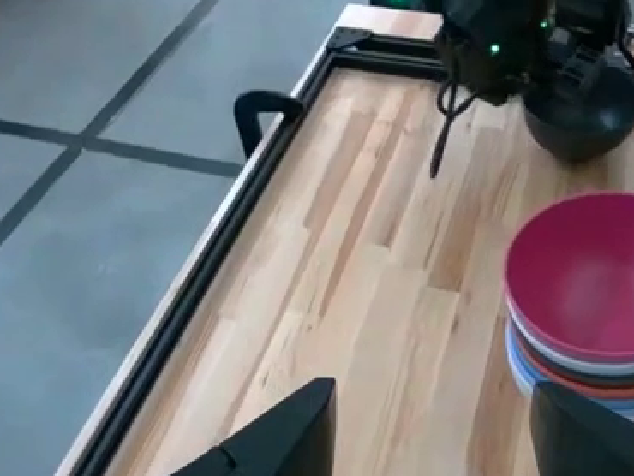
The approach-axis offset between the TCP and the magenta bowl at x=614, y=271 is thirty-five centimetres.
Measured left/right from the fingertips, the magenta bowl at x=614, y=271 sits seventeen centimetres right.
